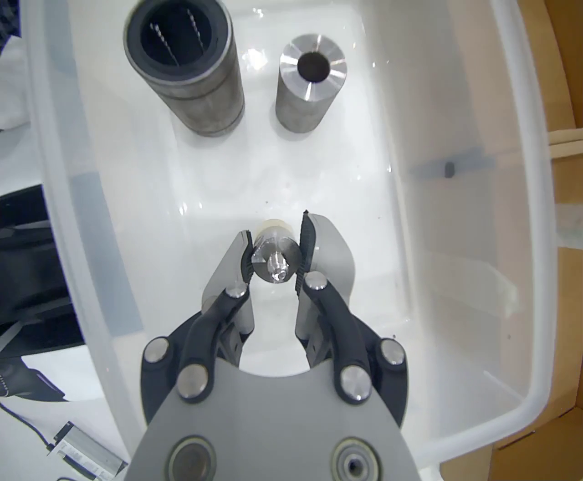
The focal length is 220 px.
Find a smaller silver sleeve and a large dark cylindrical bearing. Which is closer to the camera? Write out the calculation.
Smaller silver sleeve: pixel (310, 82), depth ≈ 12.3 cm
Large dark cylindrical bearing: pixel (187, 68), depth ≈ 9.7 cm
Comparison: 9.7 < 12.3
Closer: large dark cylindrical bearing
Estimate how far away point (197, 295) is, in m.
0.179
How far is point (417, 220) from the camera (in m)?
0.164
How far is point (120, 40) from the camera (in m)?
0.153
